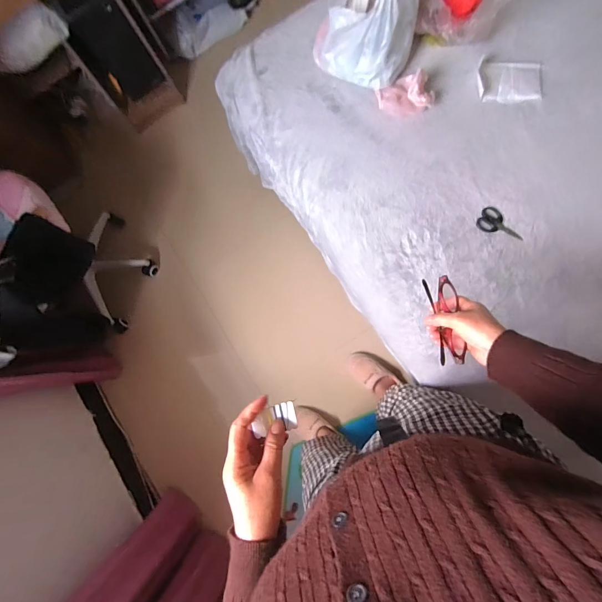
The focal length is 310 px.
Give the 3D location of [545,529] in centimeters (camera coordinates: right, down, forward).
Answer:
(12.3, 11.5, 15.8)

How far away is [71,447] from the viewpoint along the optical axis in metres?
1.196

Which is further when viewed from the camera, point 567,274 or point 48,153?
point 48,153

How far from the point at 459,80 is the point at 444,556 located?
1.026 metres

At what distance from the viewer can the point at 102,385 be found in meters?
1.372

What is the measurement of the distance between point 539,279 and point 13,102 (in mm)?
1930

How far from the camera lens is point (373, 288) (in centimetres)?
79.2

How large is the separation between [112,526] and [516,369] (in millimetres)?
1481

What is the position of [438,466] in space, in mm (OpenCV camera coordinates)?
(99, 120, 228)

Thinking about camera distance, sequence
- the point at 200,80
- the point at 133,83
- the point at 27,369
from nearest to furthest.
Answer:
the point at 27,369 → the point at 133,83 → the point at 200,80

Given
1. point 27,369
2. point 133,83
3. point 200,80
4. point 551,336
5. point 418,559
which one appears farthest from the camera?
point 200,80

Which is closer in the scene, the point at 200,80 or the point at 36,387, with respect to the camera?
the point at 36,387

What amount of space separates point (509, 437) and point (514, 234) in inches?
22.64

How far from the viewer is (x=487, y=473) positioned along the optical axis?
210mm

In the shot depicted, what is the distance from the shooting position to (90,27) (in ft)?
3.780

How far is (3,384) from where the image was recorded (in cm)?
101.4

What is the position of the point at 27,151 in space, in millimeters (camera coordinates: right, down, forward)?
(-1184, -649, 1363)

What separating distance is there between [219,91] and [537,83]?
0.898 metres

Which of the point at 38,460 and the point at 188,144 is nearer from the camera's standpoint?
the point at 38,460

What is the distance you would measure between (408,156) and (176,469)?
1732 mm

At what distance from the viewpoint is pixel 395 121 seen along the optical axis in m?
0.807

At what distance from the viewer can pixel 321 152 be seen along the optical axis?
0.826 meters

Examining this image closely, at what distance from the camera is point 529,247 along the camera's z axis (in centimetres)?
77.7
